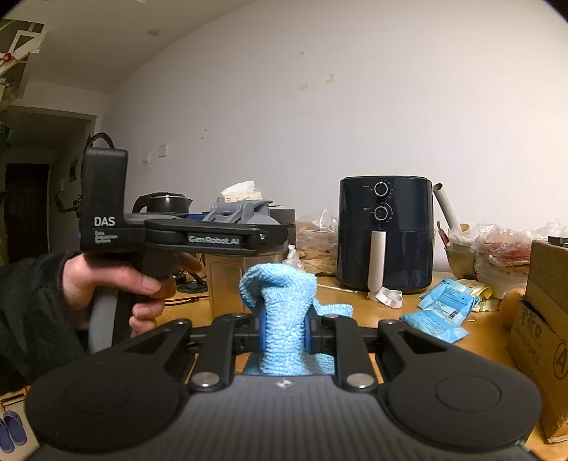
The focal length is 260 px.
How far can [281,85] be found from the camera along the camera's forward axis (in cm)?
115.7

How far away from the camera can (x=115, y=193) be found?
5.97 inches

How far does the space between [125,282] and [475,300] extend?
512 millimetres

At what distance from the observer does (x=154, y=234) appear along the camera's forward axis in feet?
0.549

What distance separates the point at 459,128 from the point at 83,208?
3.745 feet

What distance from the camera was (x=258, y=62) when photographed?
1209 mm

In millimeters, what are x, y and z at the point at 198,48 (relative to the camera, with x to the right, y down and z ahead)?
(-580, -1340, 1427)

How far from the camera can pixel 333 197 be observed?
1.093 metres

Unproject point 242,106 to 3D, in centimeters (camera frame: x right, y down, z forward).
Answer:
(-20.5, -71.3, 127.6)

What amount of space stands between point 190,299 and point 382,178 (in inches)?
20.18

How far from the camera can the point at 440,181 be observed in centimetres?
87.0

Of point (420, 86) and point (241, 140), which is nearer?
point (420, 86)

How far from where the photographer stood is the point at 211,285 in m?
0.260

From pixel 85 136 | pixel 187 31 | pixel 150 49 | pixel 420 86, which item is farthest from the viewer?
pixel 85 136

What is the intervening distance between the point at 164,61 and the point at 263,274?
2.283 metres

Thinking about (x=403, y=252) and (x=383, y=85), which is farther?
(x=383, y=85)

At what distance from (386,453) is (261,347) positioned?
6.7 centimetres

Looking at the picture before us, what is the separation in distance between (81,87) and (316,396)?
327.4cm

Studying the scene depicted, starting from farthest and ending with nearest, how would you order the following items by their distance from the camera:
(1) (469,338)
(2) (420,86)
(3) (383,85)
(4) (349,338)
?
(3) (383,85), (2) (420,86), (1) (469,338), (4) (349,338)

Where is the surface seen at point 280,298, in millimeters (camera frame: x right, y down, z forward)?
(0, 25, 112)

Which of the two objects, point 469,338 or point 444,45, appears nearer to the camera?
point 469,338

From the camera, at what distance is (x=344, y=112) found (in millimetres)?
1027

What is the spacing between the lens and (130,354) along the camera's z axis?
0.059 metres
